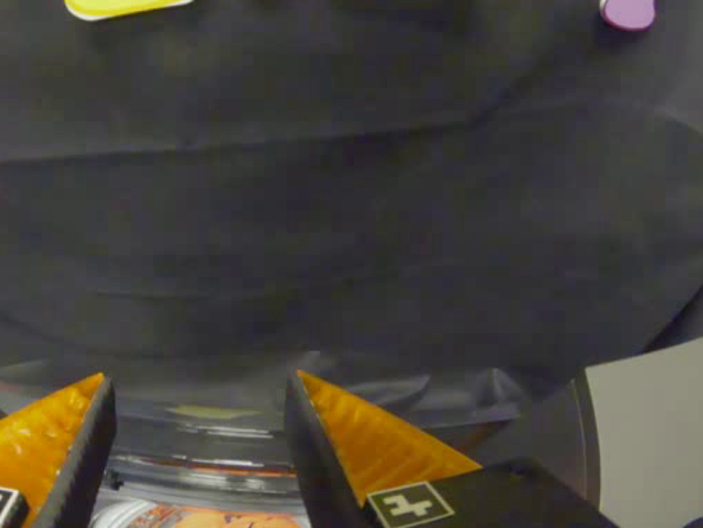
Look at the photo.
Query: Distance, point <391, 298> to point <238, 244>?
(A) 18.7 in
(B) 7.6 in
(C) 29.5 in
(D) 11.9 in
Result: (D) 11.9 in
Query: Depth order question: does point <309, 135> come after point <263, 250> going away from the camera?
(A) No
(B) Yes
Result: (A) No
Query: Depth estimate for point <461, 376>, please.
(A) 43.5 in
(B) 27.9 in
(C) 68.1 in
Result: (A) 43.5 in
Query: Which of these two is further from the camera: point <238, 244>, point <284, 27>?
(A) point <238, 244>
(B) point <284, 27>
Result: (A) point <238, 244>
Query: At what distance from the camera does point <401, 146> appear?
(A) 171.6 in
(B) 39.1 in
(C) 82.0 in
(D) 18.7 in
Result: (D) 18.7 in
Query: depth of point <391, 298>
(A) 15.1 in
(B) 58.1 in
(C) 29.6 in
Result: (C) 29.6 in
